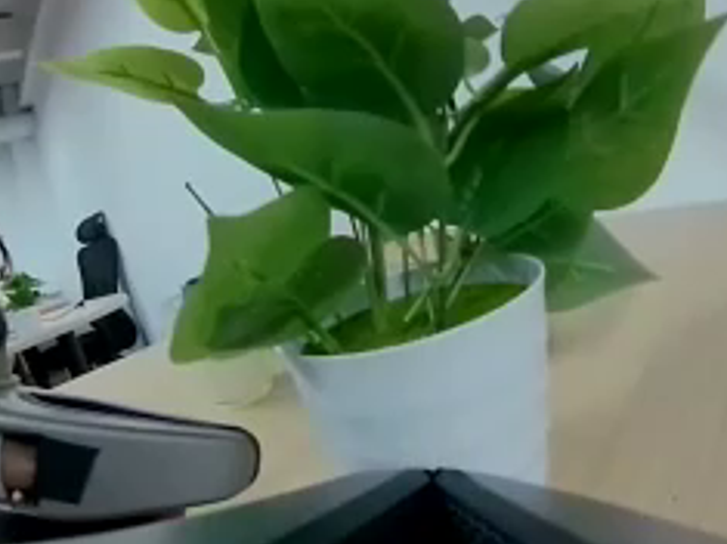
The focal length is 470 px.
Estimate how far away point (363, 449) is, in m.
0.154
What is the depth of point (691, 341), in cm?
26.6
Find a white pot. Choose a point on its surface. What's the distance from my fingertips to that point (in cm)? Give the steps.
Where the fingertips would meet: at (401, 467), depth: about 10.7 cm
White pot: at (428, 381), depth: about 14.3 cm
Ahead = object depth - fingertip depth = 14.3 - 10.7 = 3.6 cm
Right of the fingertips: about 0.7 cm
Down from the fingertips: about -1.1 cm
Straight-line distance = sqrt(ahead^2 + right^2 + down^2) = sqrt(3.6^2 + 0.7^2 + (-1.1)^2) = 3.8 cm
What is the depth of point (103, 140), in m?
2.182
